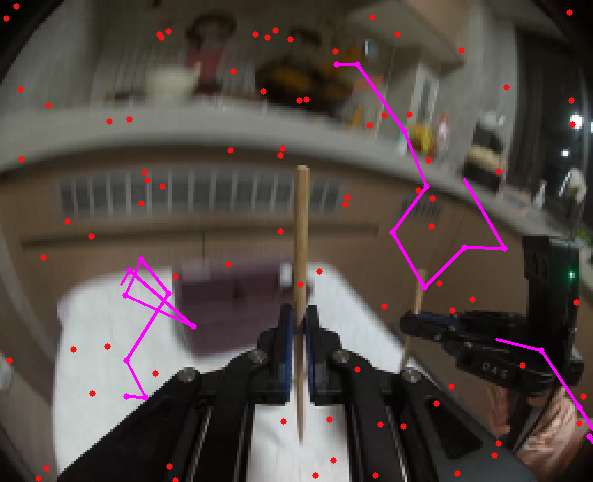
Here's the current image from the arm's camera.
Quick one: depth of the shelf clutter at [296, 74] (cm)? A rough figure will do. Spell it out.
forty-four centimetres
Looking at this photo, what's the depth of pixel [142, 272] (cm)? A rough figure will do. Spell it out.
thirty-seven centimetres
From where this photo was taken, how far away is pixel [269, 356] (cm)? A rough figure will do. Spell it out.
eight centimetres
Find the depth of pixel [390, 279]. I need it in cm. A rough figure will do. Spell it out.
seventy-six centimetres
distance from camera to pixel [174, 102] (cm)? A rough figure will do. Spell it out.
thirty centimetres
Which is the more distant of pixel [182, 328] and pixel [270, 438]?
pixel [182, 328]
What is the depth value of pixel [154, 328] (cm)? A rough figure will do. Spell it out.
thirty centimetres
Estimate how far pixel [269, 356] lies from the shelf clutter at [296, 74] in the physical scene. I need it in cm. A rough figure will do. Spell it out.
fifty-nine centimetres
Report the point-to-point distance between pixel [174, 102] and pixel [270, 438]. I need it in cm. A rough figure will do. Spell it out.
fifty-four centimetres
